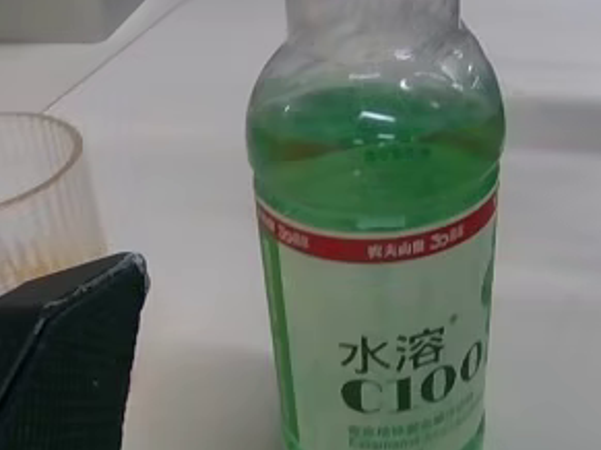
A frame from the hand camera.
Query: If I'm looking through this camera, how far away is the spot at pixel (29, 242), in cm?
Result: 23.2
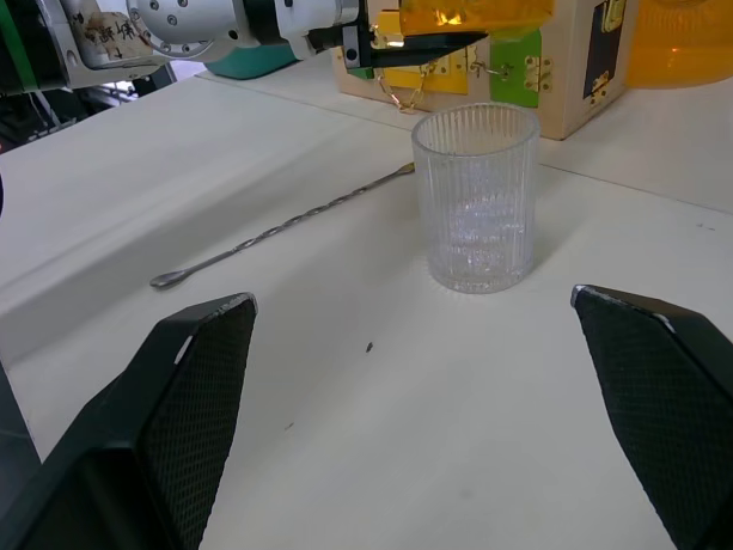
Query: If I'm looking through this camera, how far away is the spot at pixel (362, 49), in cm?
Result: 26.6
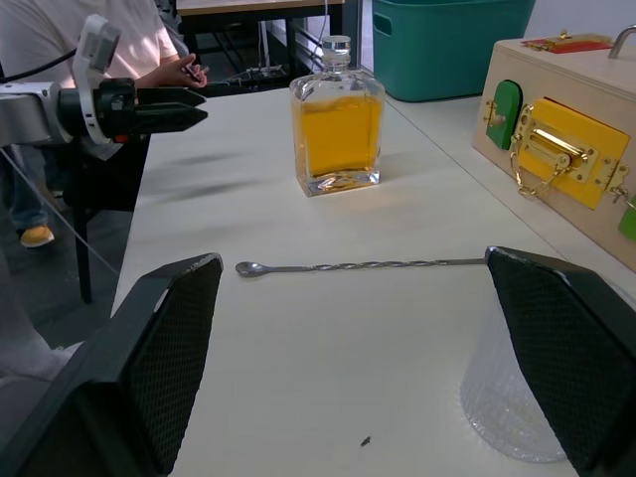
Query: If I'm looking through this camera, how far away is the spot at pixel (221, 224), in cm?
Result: 39.8
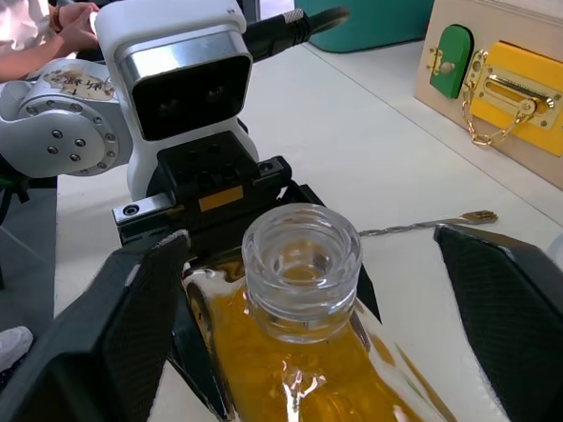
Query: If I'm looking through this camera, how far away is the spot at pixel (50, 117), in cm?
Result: 19.1
